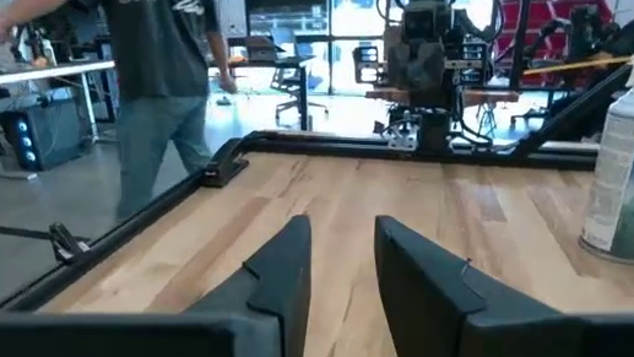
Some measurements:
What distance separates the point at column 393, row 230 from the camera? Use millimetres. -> 94mm
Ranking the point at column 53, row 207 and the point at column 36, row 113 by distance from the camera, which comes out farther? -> The point at column 36, row 113
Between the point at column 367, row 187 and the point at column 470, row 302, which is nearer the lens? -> The point at column 470, row 302
